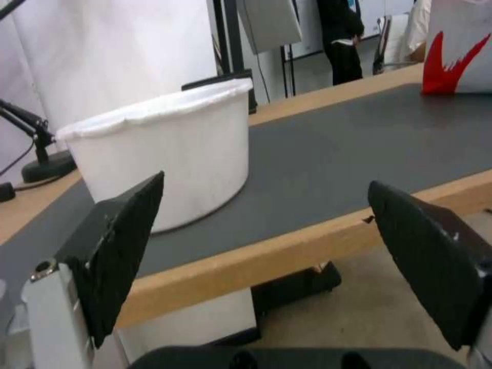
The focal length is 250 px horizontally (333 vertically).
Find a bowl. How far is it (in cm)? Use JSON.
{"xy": [164, 148], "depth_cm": 22.9}
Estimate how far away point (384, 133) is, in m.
0.371
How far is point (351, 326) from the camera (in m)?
1.036
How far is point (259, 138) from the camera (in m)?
0.486
